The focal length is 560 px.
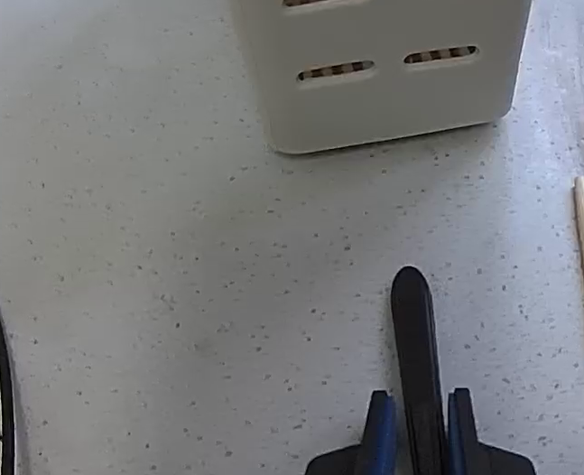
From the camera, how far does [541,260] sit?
14.0cm

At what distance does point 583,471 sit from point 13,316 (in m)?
0.170

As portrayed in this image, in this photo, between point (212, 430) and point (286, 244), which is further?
point (286, 244)

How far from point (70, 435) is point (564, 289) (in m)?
0.141

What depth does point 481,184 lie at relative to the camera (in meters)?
0.156

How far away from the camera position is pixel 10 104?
8.65 inches

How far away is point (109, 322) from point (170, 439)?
4.0cm

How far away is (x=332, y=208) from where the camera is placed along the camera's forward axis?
160mm

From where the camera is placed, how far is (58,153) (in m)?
0.195

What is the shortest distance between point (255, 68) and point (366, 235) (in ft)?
0.180

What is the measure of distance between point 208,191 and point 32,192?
2.82 inches

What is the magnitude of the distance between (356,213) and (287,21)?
59mm

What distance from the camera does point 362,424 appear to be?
127 mm

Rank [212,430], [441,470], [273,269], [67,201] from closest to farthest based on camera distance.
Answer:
[441,470] → [212,430] → [273,269] → [67,201]

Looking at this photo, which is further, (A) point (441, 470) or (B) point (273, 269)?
(B) point (273, 269)

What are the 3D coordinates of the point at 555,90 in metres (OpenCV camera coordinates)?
(0.088, -0.053, 0.171)

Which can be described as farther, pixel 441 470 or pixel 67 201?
pixel 67 201

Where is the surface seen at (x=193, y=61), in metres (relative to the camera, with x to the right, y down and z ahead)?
(-0.040, -0.067, 0.207)

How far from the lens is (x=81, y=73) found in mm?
218

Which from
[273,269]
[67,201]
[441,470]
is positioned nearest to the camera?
[441,470]

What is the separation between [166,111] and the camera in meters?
0.195

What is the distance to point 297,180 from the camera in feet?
0.549

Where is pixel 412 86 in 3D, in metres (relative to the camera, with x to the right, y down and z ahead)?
(0.031, -0.041, 0.144)
